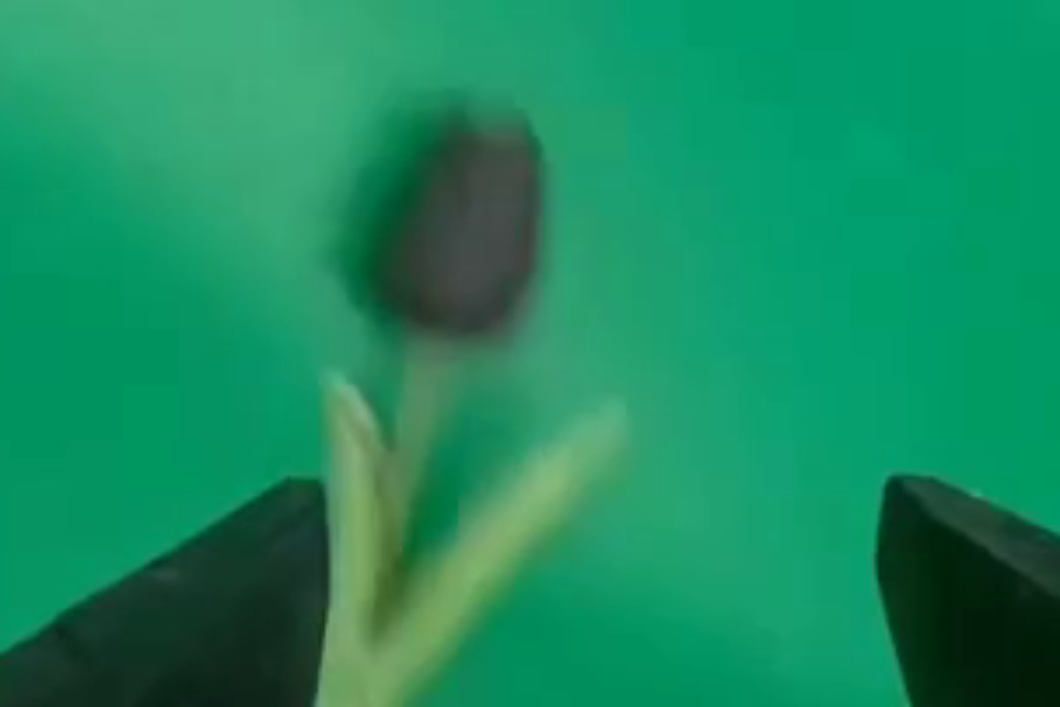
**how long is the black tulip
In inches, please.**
1.8 inches

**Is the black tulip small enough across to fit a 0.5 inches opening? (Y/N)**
N

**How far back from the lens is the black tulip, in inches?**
9.1 inches

